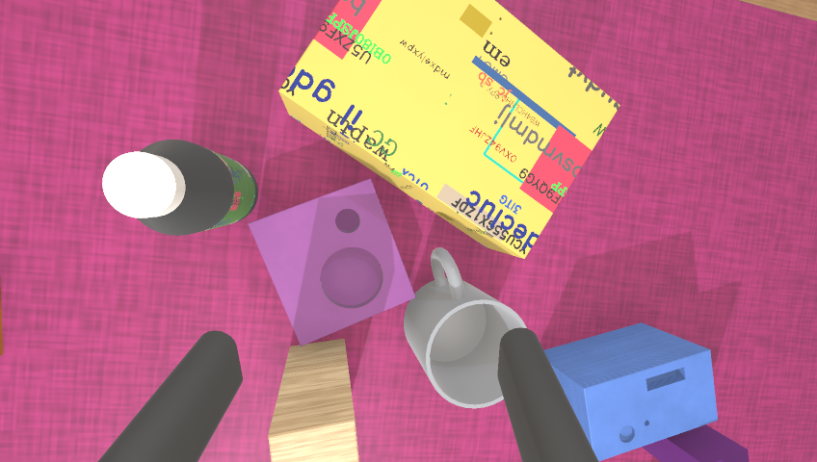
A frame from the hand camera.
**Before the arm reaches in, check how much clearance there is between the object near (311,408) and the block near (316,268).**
1.2 cm.

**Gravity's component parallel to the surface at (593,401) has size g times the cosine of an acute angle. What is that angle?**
90°.

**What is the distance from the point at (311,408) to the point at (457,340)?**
17.1 cm.

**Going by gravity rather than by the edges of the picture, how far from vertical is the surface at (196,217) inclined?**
25°.

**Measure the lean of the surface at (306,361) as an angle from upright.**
0°.

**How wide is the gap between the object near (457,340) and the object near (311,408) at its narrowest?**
5.4 cm.

